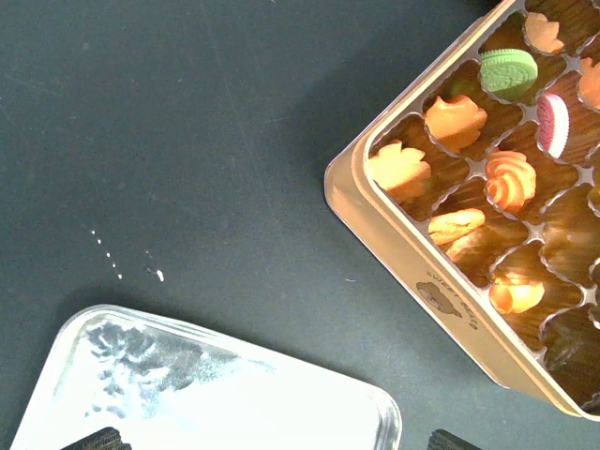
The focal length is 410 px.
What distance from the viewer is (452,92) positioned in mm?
216

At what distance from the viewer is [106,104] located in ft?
0.692

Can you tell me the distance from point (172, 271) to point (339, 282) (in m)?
0.093

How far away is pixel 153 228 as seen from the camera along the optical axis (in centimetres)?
21.1

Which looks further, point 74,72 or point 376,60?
point 376,60

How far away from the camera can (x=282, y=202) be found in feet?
0.755

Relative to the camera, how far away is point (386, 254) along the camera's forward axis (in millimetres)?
227

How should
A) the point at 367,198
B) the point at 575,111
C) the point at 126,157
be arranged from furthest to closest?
the point at 575,111
the point at 126,157
the point at 367,198

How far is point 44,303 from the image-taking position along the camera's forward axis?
19.4 centimetres

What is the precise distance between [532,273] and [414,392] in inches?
3.65

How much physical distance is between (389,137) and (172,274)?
13.2 centimetres

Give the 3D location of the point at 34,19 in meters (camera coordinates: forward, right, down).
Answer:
(0.206, -0.140, -0.109)

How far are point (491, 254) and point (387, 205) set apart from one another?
2.73 inches

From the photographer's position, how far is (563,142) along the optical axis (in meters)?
0.221

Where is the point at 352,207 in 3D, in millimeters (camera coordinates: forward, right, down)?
(212, 26, -9)

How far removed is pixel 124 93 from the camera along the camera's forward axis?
0.214m

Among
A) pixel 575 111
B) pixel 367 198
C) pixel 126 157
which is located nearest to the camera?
pixel 367 198

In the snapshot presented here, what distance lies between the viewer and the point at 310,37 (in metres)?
0.244

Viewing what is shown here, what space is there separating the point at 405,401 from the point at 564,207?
0.451 ft

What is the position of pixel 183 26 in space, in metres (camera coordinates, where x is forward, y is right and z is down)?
(0.226, -0.066, -0.112)

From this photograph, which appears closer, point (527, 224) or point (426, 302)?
point (527, 224)

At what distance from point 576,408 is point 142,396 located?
21.0 cm
